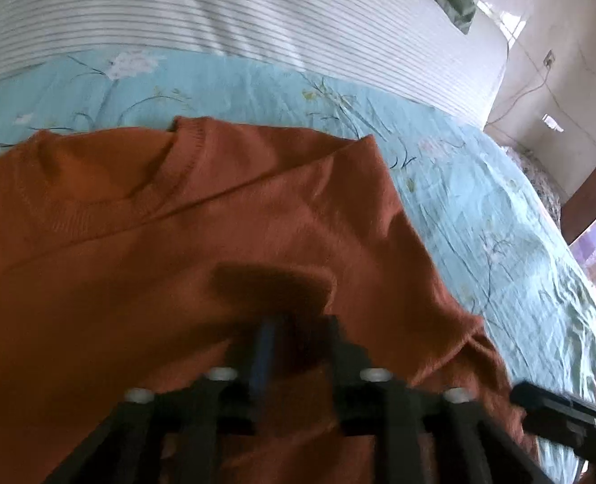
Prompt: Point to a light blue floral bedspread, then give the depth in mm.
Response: (483,200), 313 mm

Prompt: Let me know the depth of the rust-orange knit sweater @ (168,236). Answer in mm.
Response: 159

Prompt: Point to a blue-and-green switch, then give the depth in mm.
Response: not visible

